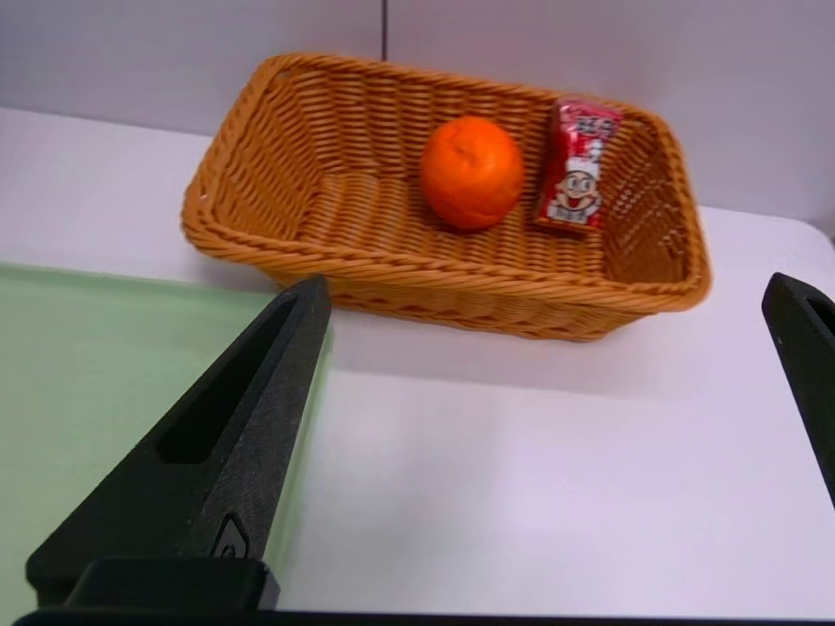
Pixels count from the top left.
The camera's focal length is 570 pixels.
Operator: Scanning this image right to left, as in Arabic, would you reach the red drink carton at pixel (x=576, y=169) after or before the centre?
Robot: Before.
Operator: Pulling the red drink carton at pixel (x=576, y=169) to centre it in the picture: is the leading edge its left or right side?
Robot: Left.
